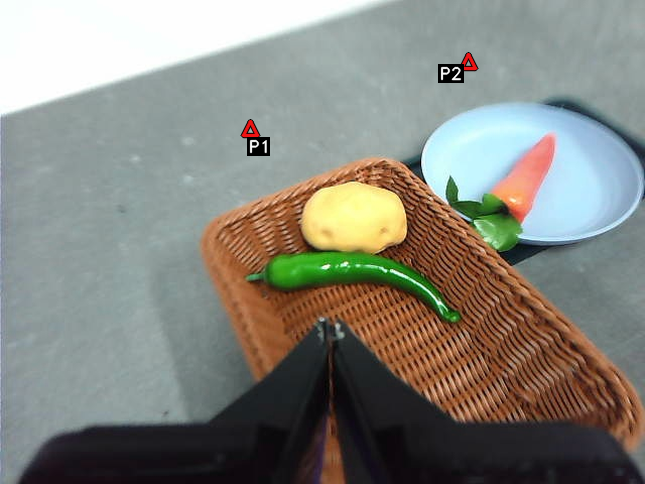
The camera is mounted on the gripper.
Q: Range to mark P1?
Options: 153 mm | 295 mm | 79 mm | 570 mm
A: 570 mm
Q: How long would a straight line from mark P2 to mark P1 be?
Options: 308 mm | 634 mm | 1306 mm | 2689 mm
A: 308 mm
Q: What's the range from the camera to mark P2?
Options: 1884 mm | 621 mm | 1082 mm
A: 621 mm
